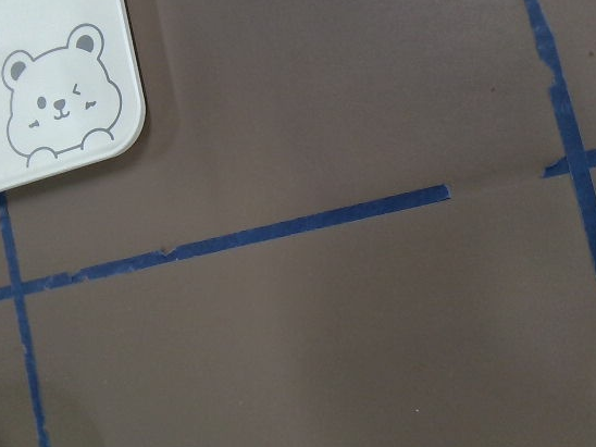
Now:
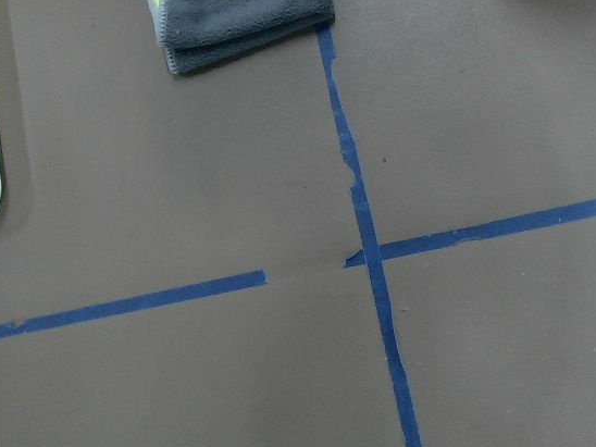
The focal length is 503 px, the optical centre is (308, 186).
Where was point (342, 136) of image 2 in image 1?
[537, 30]
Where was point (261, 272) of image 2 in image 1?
[443, 186]
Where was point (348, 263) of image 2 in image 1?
[548, 173]
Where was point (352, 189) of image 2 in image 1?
[552, 90]
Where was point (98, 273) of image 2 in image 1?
[255, 194]
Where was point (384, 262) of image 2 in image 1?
[592, 170]
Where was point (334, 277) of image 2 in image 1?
[531, 189]
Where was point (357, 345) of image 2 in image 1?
[561, 262]
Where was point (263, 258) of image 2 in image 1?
[445, 171]
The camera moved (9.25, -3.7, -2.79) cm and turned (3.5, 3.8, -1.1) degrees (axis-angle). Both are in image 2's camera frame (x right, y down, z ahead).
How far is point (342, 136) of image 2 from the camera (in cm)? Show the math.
Same point in image 1: (537, 30)
Lens distortion: small
Corrected for the turn = (537, 30) rotated by (-3.5, -3.8, 1.1) degrees = (497, 71)
Shift in x = 497 − 342 = 155 px
Pixels from centre = 497 − 308 = 189 px
Depth = (focal length × move right − pixels from centre × move ahead) / shift = (503 × 9.25 − 189 × (-2.79)) / 155 = (4652.75 − (-527.31)) / 155 = 5180.06 / 155 = 33.4 cm
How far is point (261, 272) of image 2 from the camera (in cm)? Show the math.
Same point in image 1: (443, 186)
Lens distortion: small
Corrected for the turn = (443, 186) rotated by (-3.5, -3.8, 1.1) degrees = (408, 219)
Shift in x = 408 − 261 = 147 px
Pixels from centre = 408 − 308 = 100 px
Depth = (focal length × move right − pixels from centre × move ahead) / shift = (503 × 9.25 − 100 × (-2.79)) / 147 = (4652.75 − (-279)) / 147 = 4931.75 / 147 = 33.5 cm
